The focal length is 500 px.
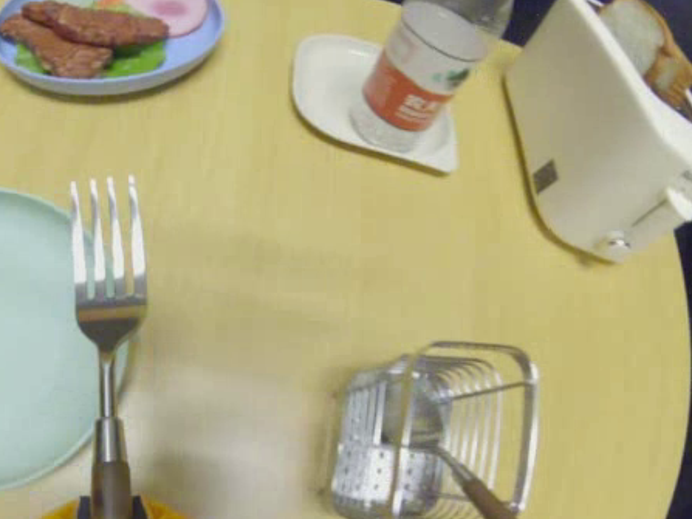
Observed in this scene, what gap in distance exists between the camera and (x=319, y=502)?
0.26m

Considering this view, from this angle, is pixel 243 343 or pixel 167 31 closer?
pixel 243 343

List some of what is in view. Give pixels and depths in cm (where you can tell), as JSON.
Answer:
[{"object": "white toaster", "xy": [606, 129]}, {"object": "water bottle", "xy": [441, 37]}, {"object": "white square coaster", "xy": [344, 95], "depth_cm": 40.0}, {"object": "round wooden table", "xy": [259, 234], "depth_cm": 32.3}, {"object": "fork", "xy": [107, 304], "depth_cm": 13.9}, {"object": "spoon", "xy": [491, 505]}]

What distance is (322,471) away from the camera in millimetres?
272

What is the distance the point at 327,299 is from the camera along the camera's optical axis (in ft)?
1.05

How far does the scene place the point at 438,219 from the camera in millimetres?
377

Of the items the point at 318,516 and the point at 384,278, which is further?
the point at 384,278

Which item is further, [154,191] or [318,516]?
[154,191]

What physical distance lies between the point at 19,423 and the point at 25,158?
0.21 m

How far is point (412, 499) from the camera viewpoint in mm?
275

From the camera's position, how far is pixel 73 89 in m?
0.30

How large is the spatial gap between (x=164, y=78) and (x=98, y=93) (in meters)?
0.05

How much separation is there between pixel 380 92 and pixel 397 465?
267mm

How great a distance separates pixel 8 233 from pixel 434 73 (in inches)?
11.70

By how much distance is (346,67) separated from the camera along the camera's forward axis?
417 mm

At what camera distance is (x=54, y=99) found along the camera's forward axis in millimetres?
323

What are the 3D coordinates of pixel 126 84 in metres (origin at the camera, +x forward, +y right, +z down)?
(0.317, -0.146, -0.149)

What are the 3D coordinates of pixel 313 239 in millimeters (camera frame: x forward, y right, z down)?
(335, -22, -15)
